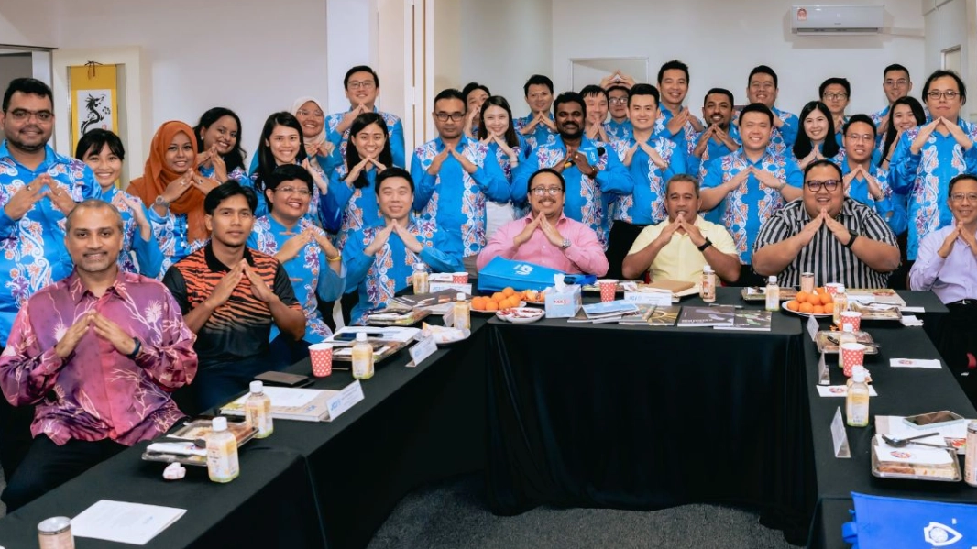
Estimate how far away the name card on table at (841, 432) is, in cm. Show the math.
Edge pixels: (836, 408), (844, 459)
Actual size parallel to the image plane ≈ 11.5 cm
Apparent size = √((844 − 836)² + (459 − 408)²) = 52 px
Focal length ≈ 890 px
Depth = focal length × actual size ÷ apparent size = 890 × 11.5 ÷ 52 = 196.8 cm
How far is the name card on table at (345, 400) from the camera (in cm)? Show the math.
Edge pixels: (327, 412), (361, 387)
Actual size parallel to the image plane ≈ 10.8 cm
Apparent size = √((361 − 327)² + (412 − 387)²) = 42 px
Depth = focal length × actual size ÷ apparent size = 890 × 10.8 ÷ 42 = 228.9 cm
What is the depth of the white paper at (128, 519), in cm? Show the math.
Edge pixels: (70, 523), (185, 509)
Actual size parallel to the image plane ≈ 21.3 cm
Apparent size = √((185 − 70)² + (523 − 509)²) = 116 px
Depth = focal length × actual size ÷ apparent size = 890 × 21.3 ÷ 116 = 163.4 cm
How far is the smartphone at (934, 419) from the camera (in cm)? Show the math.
Edge pixels: (907, 422), (958, 414)
Actual size parallel to the image plane ≈ 12.1 cm
Apparent size = √((958 − 907)² + (422 − 414)²) = 52 px
Depth = focal length × actual size ÷ apparent size = 890 × 12.1 ÷ 52 = 207.1 cm
